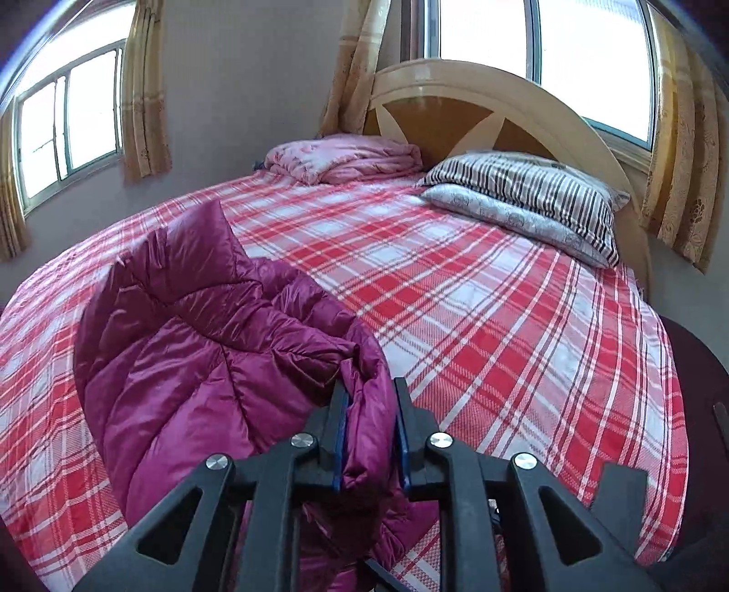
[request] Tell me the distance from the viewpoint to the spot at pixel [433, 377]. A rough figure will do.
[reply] 261 millimetres
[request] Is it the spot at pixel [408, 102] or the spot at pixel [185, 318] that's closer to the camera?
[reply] the spot at pixel [185, 318]
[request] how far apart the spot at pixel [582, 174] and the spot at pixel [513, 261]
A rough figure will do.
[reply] 476 millimetres
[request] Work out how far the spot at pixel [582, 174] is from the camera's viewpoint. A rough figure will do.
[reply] 551 millimetres
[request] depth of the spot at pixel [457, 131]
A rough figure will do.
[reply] 870 millimetres
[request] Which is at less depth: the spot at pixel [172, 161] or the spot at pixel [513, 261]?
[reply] the spot at pixel [513, 261]
